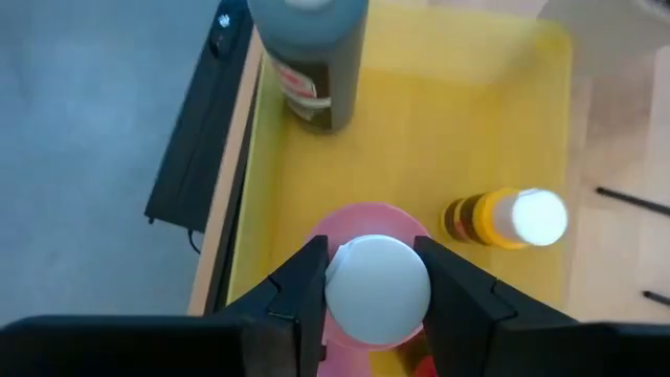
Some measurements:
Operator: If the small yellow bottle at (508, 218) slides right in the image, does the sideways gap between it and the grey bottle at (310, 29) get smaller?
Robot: no
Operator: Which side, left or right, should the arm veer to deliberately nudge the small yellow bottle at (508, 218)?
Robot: right
